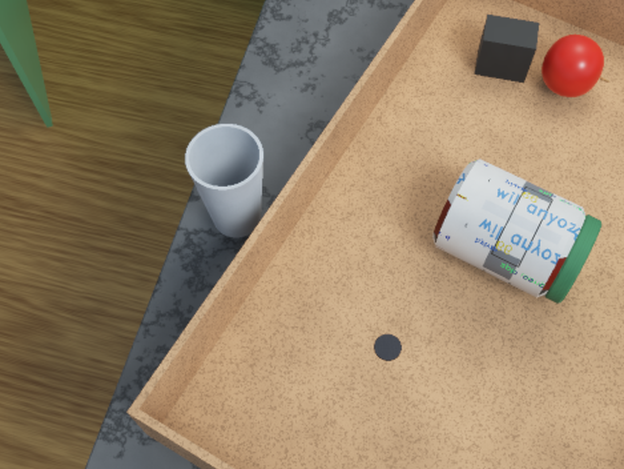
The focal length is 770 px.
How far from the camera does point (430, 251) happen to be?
0.720 metres

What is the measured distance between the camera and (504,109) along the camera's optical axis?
0.791m

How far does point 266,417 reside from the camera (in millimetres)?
653

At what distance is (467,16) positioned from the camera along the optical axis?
848 millimetres

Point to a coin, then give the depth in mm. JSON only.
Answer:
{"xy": [387, 347], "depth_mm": 677}

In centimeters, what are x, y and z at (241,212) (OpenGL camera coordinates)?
(-6.2, 1.9, -68.1)

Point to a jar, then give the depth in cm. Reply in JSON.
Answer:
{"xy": [516, 231], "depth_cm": 63.6}

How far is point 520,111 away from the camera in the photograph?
79.0cm

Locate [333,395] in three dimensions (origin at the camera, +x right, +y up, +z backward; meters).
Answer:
(0.018, -0.136, -0.661)

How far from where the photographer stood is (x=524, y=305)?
2.277ft

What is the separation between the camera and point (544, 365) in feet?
2.195

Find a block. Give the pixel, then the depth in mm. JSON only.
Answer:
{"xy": [506, 48], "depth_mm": 766}

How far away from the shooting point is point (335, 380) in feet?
2.186
